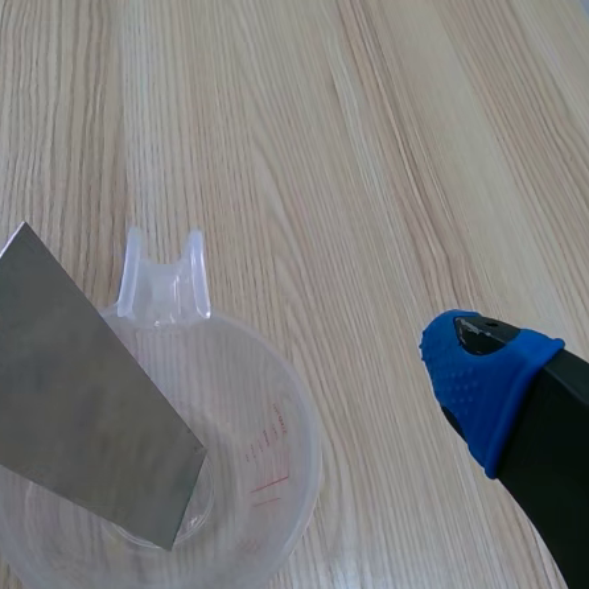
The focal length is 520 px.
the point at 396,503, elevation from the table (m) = 0.000
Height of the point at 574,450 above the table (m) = 0.179
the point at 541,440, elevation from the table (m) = 0.172
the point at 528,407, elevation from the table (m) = 0.172
